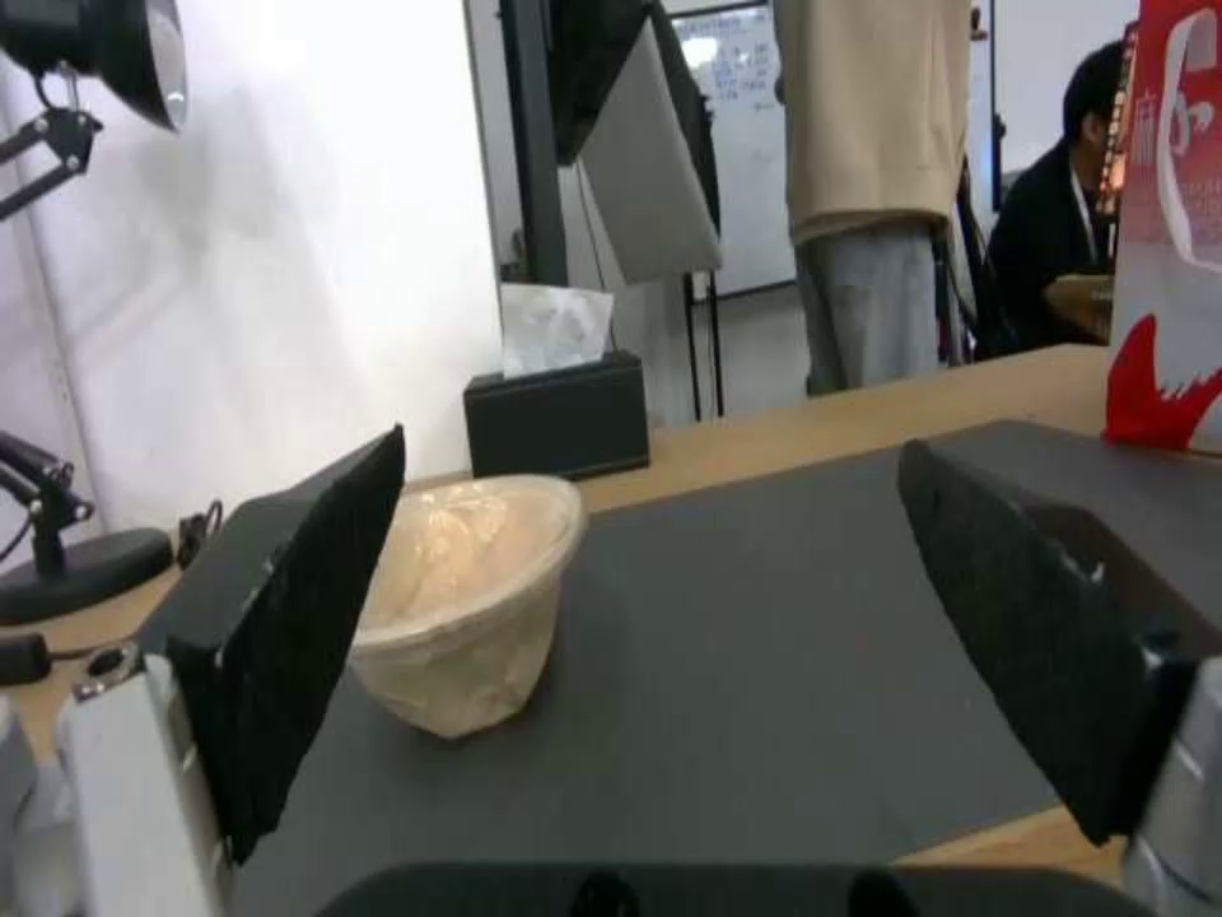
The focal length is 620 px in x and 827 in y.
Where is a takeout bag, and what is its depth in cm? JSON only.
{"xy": [1165, 386], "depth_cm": 49.0}
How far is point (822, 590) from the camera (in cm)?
40.8
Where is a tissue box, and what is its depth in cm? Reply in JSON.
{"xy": [574, 424], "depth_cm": 68.7}
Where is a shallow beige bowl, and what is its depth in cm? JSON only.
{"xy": [456, 628], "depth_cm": 25.9}
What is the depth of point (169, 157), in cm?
74.3
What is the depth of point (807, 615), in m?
0.384
